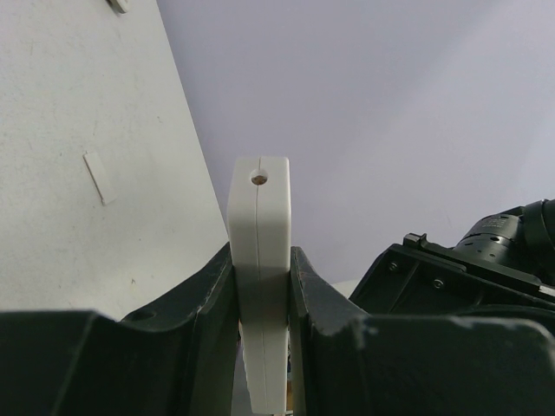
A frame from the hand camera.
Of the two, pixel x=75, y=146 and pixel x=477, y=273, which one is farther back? Pixel x=75, y=146
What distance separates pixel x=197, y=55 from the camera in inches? 30.7 in
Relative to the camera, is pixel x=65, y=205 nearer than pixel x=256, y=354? No
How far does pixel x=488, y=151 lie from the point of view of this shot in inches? 30.0 in
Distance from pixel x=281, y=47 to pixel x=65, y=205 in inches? 23.6 in
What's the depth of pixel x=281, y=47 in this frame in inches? 29.9 in
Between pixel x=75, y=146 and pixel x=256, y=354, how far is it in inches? 13.2 in
